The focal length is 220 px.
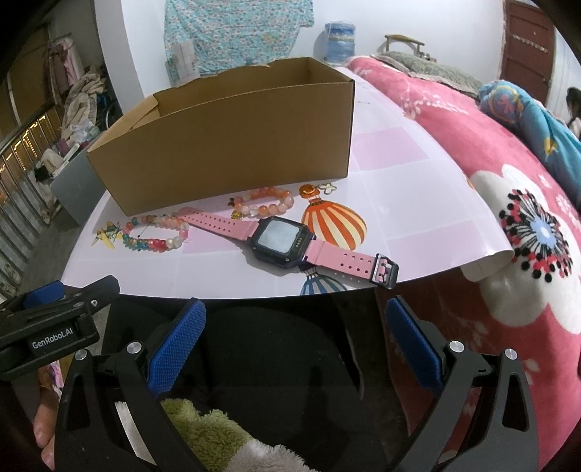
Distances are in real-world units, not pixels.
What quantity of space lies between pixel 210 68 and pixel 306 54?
0.867 m

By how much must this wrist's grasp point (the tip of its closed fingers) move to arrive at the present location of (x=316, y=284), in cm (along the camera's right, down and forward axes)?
(1.4, -0.1, 4.1)

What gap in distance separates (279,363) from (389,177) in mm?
222

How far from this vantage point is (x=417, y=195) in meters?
0.213

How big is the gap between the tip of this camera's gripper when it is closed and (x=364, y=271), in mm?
60

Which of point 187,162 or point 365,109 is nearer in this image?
point 187,162

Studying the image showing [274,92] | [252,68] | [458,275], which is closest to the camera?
[274,92]

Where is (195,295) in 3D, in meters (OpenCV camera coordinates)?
(-0.086, 0.048, 0.171)

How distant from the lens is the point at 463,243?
16.6 cm

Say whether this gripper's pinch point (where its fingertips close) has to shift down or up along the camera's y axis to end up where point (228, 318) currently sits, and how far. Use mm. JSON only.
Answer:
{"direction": "down", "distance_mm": 28}

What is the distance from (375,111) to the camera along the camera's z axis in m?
0.346

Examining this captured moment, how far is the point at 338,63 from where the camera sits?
140.0cm

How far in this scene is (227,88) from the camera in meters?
0.332

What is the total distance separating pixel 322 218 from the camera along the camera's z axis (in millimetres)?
208

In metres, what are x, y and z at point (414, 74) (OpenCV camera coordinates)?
(0.371, -0.517, 0.485)

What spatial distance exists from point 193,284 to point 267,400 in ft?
0.372

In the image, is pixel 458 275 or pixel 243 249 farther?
pixel 458 275

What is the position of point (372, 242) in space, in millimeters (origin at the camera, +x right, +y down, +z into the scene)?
(66, 4, 187)

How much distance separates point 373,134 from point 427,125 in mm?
113

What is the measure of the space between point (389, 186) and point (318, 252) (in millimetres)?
121

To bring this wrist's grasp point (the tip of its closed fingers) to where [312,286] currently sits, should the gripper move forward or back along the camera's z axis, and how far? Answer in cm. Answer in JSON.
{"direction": "forward", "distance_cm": 4.1}

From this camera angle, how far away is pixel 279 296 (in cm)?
16.7

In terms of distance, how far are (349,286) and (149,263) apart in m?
0.195

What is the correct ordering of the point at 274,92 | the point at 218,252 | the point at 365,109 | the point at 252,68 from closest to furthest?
the point at 274,92
the point at 218,252
the point at 252,68
the point at 365,109

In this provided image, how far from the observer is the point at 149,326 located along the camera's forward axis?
0.530ft

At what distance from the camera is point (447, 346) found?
0.203 ft

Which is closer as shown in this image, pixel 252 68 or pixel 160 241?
pixel 160 241
